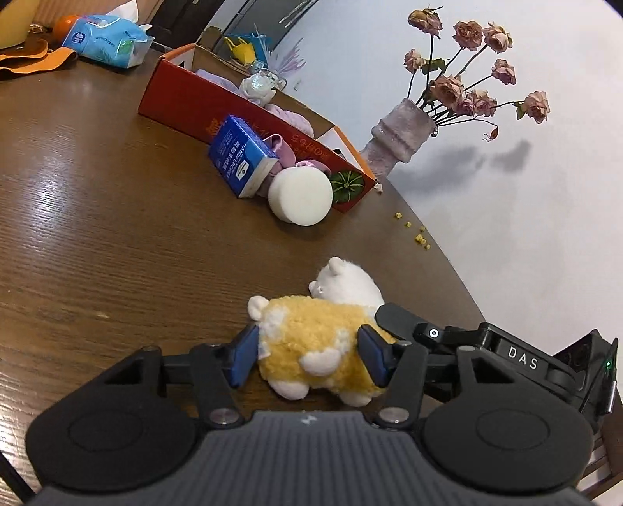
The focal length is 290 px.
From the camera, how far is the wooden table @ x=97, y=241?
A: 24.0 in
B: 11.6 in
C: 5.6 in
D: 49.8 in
C
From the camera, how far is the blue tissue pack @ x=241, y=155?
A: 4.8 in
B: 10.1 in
B
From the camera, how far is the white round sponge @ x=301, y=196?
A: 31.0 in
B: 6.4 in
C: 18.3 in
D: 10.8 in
D
